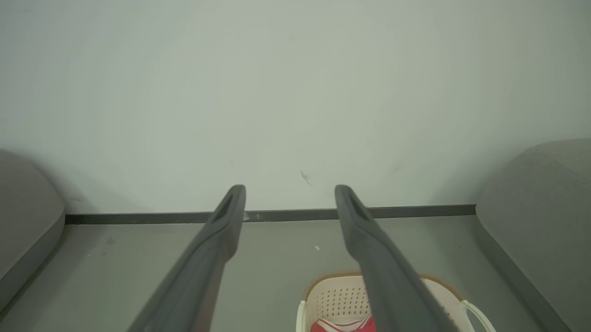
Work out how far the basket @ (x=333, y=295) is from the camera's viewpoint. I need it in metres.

About 0.459m.

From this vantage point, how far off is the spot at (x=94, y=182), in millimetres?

About 666mm.

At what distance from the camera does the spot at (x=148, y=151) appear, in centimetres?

About 60.8cm.

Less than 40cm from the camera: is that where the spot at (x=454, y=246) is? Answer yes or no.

No.

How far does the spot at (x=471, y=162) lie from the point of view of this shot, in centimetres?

About 64.0cm.

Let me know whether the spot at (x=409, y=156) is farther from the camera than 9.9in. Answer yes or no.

Yes.

